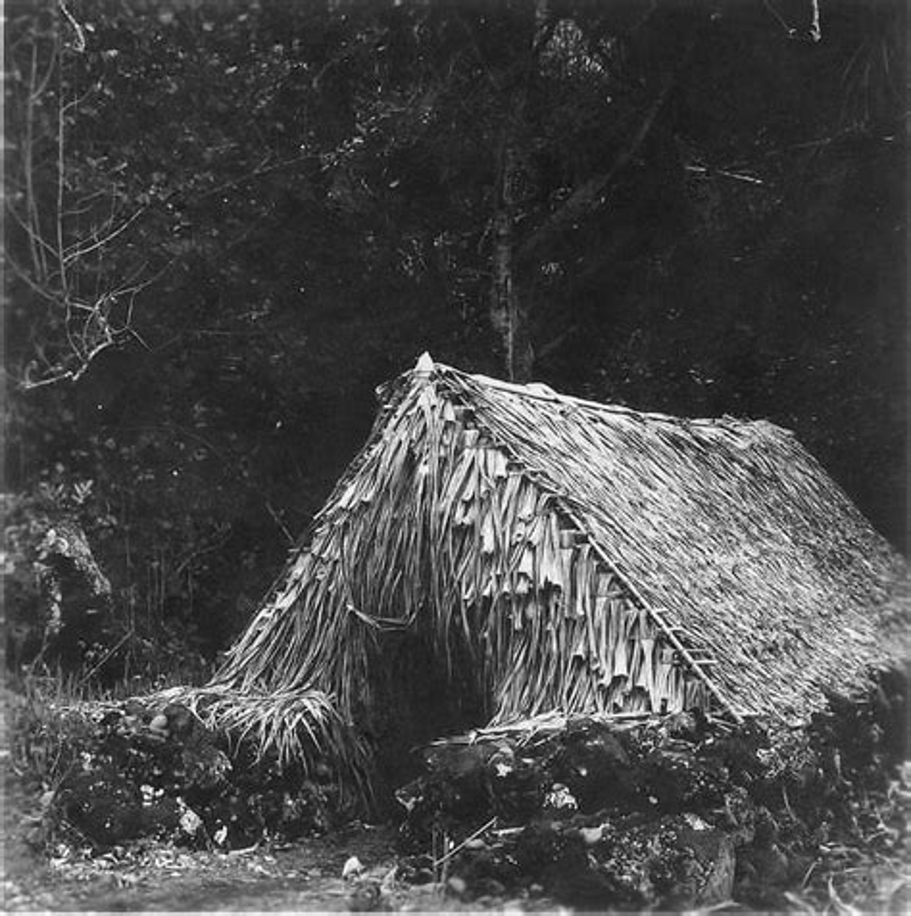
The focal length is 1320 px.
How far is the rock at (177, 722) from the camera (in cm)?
604.3
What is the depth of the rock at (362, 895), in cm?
499.6
